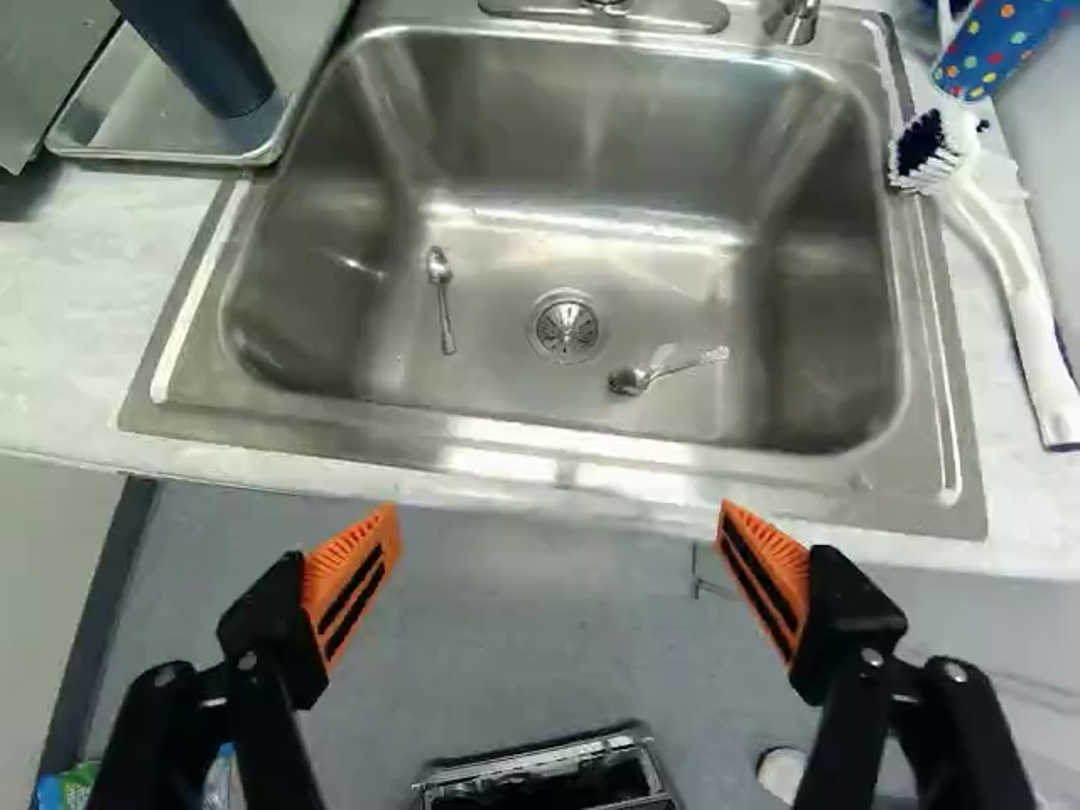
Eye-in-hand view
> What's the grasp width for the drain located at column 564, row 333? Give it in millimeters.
93mm.
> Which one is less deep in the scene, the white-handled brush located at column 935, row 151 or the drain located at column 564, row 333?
The white-handled brush.
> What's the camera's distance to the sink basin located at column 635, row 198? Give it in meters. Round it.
0.56m.
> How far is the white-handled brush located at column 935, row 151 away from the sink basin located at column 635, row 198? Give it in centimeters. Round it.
33cm.
